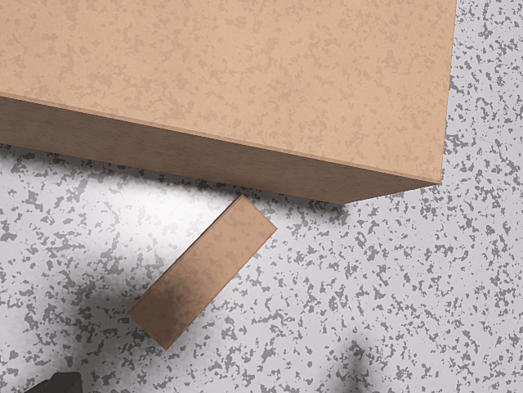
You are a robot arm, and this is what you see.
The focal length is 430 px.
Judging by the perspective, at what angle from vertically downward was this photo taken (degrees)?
Roughly 14°.
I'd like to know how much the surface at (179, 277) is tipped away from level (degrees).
Roughly 0°.
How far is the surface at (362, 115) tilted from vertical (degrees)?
Roughly 90°.
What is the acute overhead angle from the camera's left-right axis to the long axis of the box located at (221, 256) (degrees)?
Roughly 47°.
